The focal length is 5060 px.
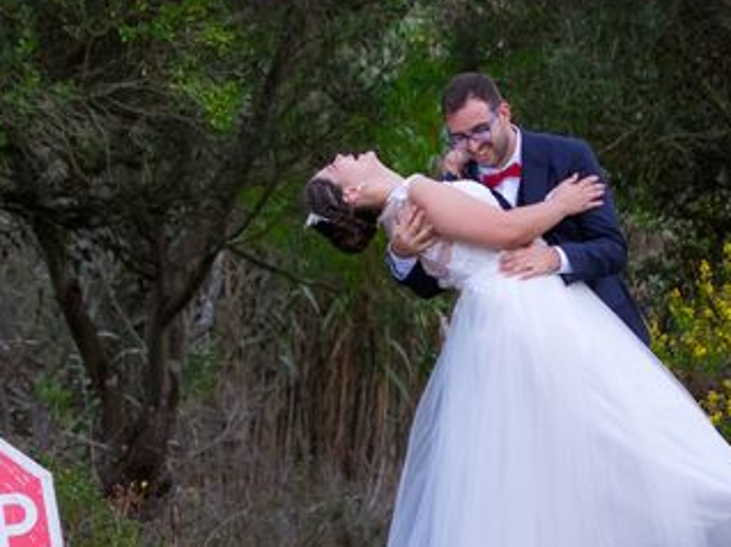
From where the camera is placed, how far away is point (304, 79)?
33.2 m

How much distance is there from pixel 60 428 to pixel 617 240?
18.3 metres

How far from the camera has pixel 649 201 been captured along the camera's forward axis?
1399 inches

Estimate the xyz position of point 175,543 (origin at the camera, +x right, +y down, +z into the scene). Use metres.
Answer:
(-1.08, 1.54, 28.89)

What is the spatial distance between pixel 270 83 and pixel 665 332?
3.07 m

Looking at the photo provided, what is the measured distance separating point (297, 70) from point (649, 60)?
248cm

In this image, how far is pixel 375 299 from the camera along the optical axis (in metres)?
35.5

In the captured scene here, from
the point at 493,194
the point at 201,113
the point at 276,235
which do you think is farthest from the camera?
the point at 276,235

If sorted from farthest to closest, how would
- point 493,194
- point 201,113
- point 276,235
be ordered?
point 276,235 > point 201,113 > point 493,194

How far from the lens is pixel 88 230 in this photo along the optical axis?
35324 mm

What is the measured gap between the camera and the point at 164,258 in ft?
116

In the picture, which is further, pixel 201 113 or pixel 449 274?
pixel 201 113

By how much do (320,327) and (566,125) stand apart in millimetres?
3020

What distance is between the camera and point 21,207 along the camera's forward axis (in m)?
33.3

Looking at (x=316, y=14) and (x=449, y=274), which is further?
(x=316, y=14)

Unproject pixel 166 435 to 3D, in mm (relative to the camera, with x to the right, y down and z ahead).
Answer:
(-1428, 1164, 36366)

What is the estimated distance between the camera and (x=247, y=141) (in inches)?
1298

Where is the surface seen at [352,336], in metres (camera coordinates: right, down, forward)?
(-0.09, 0.45, 35.69)

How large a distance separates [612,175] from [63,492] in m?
10.6

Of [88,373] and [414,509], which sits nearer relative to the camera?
[414,509]

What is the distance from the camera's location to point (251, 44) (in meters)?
31.5

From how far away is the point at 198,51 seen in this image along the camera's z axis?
97.0 feet

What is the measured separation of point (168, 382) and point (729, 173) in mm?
4776
